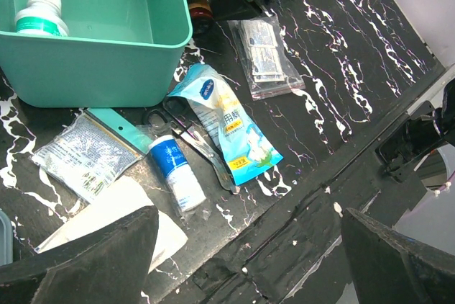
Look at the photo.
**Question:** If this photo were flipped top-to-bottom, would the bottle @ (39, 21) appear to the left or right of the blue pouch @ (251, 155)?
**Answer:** left

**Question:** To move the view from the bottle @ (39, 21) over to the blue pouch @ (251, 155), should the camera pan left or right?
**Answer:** right

